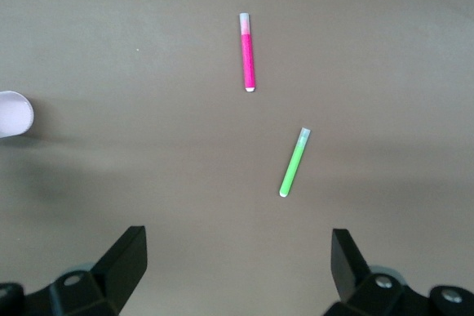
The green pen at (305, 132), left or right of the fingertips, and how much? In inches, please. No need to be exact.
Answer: I'd say 4 in right.
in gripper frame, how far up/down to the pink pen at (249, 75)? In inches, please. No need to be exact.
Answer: Move the gripper 4 in up.
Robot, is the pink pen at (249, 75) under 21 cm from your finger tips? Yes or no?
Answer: no
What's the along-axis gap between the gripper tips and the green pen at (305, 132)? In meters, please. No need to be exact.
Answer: Looks like 0.40 m.
